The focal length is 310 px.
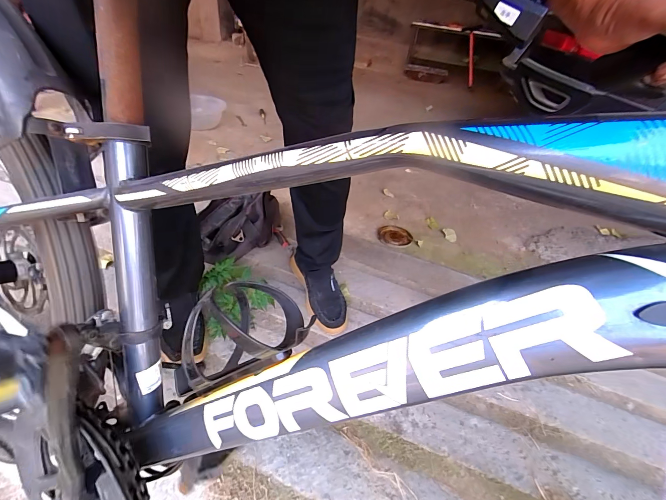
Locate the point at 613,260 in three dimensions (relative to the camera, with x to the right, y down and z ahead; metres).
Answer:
(0.129, 0.005, 0.140)

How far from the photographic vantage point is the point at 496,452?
0.58 metres

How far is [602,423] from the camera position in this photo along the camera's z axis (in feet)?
2.06

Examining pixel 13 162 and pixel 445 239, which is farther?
pixel 445 239

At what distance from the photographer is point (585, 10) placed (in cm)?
28.8

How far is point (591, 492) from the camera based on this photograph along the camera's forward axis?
544mm

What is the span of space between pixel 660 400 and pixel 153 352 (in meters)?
0.99

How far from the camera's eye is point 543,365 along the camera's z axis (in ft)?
0.48

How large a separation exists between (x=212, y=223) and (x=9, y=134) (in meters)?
0.69

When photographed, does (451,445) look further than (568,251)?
No

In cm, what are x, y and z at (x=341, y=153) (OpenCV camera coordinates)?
(0.5, -5.4, 17.2)

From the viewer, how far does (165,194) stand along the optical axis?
9.17 inches

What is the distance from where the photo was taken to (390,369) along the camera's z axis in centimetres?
18.0

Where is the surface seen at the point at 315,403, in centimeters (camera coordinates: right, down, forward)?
(-1.2, 10.2, 20.2)

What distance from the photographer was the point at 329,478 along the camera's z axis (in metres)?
0.53

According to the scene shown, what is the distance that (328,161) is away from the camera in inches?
6.99

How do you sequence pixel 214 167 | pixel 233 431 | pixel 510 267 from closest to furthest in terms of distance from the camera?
pixel 214 167 → pixel 233 431 → pixel 510 267

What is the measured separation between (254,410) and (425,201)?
1.28 m

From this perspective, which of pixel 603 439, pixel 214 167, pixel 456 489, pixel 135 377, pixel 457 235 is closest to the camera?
pixel 214 167

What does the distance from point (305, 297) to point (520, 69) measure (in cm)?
166.1

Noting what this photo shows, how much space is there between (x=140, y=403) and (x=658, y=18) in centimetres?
56.2

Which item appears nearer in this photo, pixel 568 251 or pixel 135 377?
pixel 135 377

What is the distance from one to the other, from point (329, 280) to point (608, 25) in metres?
0.65
